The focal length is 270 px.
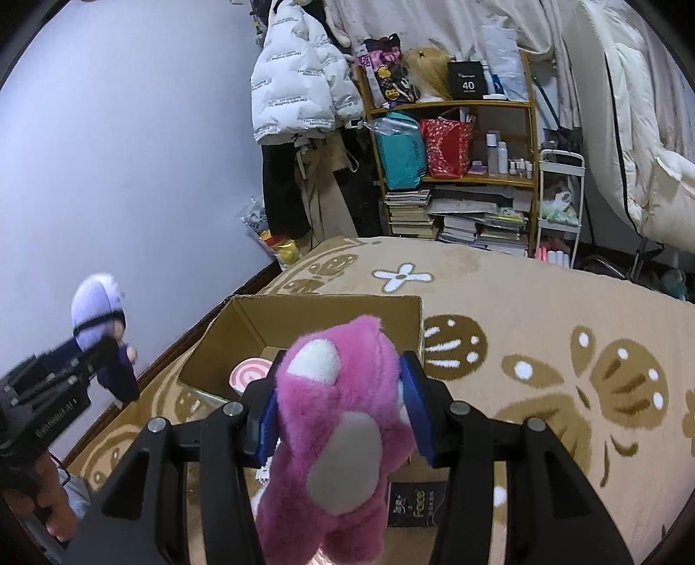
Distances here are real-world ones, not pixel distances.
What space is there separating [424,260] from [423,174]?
2.212 feet

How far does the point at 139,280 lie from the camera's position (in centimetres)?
86.9

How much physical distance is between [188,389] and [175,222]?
100.1 cm

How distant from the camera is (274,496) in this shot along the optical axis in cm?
7.2

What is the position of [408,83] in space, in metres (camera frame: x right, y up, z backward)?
(0.260, 0.859, -0.857)

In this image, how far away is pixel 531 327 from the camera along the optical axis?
316mm

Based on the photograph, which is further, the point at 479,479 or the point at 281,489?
the point at 281,489

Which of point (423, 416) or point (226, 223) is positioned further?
point (226, 223)

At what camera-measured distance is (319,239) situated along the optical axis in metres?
1.259

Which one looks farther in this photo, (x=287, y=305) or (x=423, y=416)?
(x=287, y=305)

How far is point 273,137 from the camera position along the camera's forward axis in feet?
2.608

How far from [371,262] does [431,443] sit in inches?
19.42

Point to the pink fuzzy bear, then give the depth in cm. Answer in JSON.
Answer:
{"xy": [339, 434], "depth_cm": 8.0}

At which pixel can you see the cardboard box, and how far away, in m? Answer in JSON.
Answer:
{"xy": [330, 317], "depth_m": 0.310}

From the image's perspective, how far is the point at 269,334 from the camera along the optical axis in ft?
1.217

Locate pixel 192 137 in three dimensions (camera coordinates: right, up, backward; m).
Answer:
(-0.680, 0.667, -0.905)

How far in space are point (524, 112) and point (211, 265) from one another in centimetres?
160.5

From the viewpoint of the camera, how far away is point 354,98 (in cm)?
85.9

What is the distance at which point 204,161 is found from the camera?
98.9 centimetres
